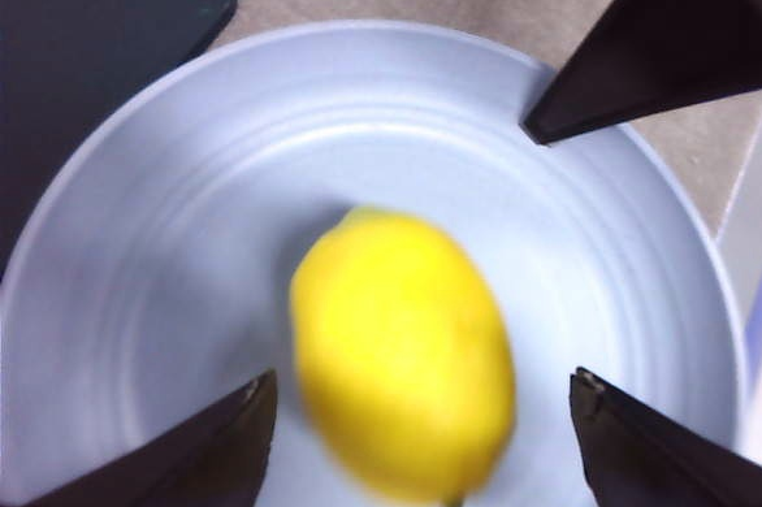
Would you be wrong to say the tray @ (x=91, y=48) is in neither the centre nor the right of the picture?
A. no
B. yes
A.
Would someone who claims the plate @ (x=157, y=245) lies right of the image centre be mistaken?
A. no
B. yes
B.
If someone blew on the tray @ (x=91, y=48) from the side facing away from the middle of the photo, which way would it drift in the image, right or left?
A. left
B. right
B.
